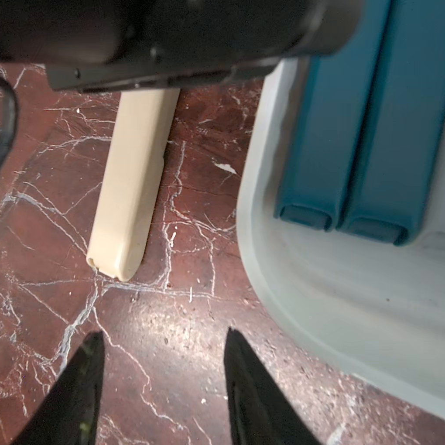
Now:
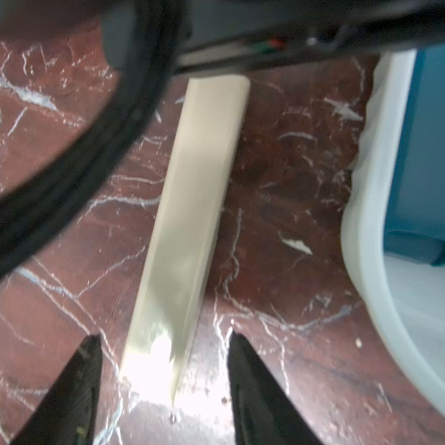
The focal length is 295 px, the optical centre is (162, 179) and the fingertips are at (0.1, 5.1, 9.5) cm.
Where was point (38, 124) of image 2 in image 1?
[34, 81]
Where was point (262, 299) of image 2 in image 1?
[198, 210]
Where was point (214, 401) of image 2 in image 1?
[162, 285]
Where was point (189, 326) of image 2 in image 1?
[136, 239]
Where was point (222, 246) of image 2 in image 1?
[170, 171]
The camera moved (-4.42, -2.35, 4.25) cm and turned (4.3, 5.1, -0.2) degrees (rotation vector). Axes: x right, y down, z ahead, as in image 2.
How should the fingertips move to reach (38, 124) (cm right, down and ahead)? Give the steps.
Match in image 1: (34, 81)
Lens distortion: small
With the camera's turn undone = (34, 81) rotated by (-4.3, -5.1, 0.2) degrees = (5, 101)
Parallax in x = 5 - 38 = -33 px
Pixels from centre = 5 - 162 = -157 px
Depth = (focal length * move right - pixels from centre * move ahead) / parallax = (295 * (-4.42) - (-157) * 4.25) / (-33) = (-1303.9 - (-667.25)) / (-33) = -636.65 / (-33) = 19.3 cm
Right of the camera ≈ -8.1 cm
Down from the camera ≈ -3.4 cm
From the fingertips = (right, down, depth) - fingertips = (-8.1, -3.4, 19.3) - (0.1, 5.1, 9.5) = (-8.2, -8.5, 9.8) cm
Would closing now pinch that exact spot? no
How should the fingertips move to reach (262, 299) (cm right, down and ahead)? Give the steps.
Match in image 1: (198, 210)
Lens distortion: small
With the camera's turn undone = (198, 210) rotated by (-4.3, -5.1, 0.2) degrees = (172, 232)
Parallax in x = 172 - 262 = -90 px
Pixels from centre = 172 - 162 = 10 px
Depth = (focal length * move right - pixels from centre * move ahead) / parallax = (295 * (-4.42) - 10 * 4.25) / (-90) = (-1303.9 - 42.5) / (-90) = -1346.4 / (-90) = 15.0 cm
Right of the camera ≈ 5.1 cm
Down from the camera ≈ 5.7 cm
From the fingertips = (right, down, depth) - fingertips = (5.1, 5.7, 15.0) - (0.1, 5.1, 9.5) = (5.0, 0.6, 5.5) cm
Would closing now pinch that exact spot? no
